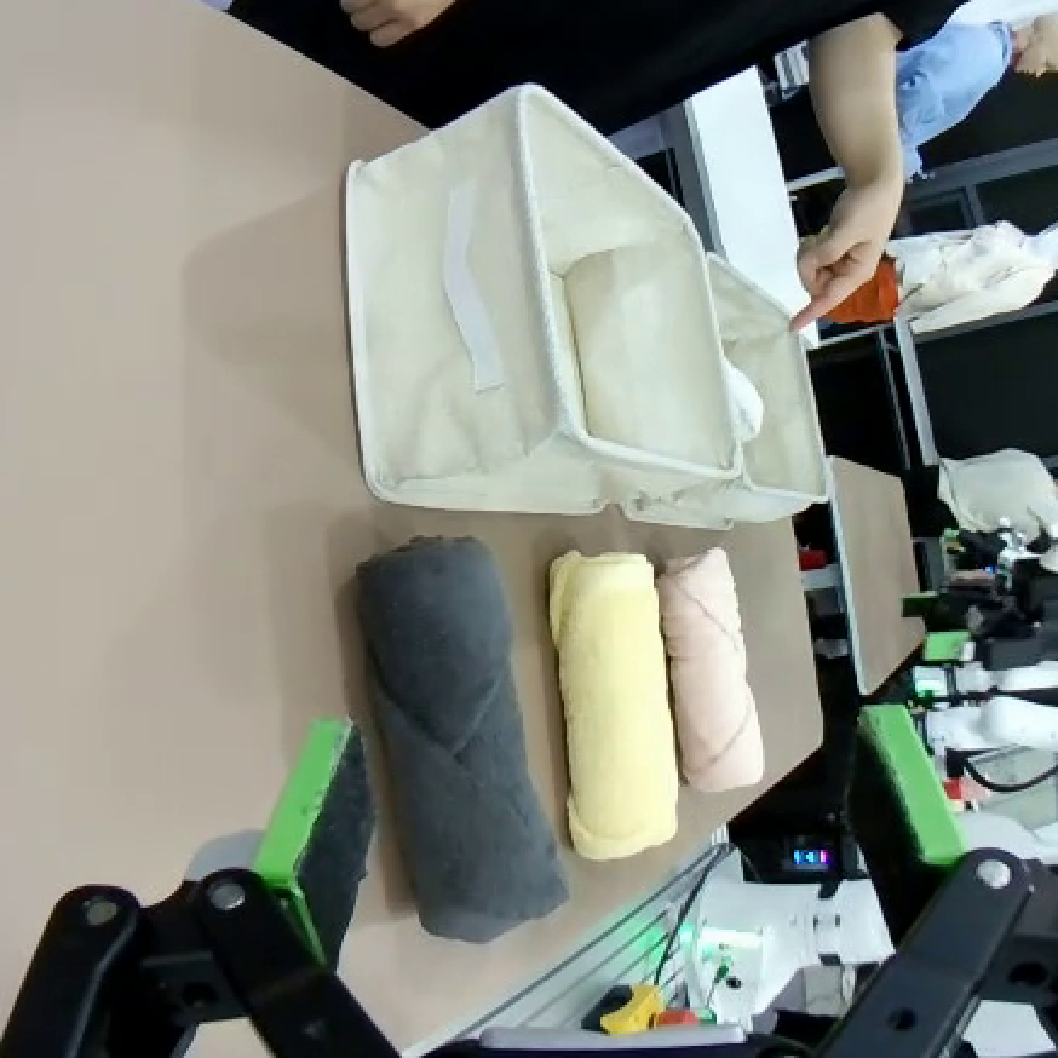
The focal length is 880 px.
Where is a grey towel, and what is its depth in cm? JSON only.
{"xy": [456, 732], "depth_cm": 41.8}
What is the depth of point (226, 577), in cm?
38.4
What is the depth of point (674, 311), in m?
0.69
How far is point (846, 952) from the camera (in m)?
0.96
